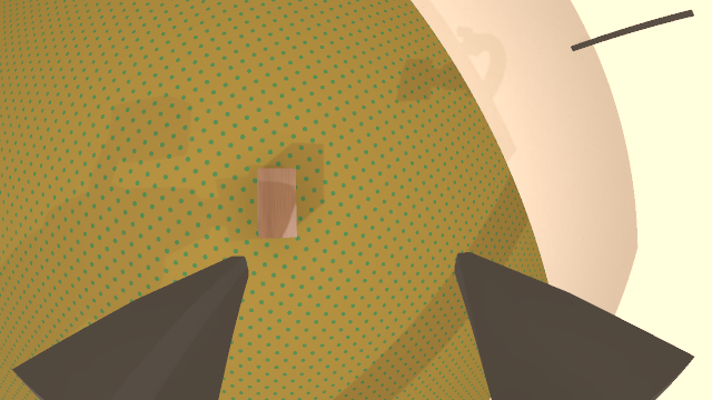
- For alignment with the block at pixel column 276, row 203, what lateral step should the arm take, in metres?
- left: 0.054 metres
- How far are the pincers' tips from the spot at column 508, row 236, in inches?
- roughly 13.2 inches
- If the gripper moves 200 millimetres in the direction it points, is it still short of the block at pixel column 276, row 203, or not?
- nope
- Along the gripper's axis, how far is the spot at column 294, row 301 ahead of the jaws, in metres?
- roughly 0.114 metres
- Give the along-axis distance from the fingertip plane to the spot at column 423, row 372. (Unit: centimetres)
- roughly 11.7 centimetres
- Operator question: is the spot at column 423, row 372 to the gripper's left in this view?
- nope
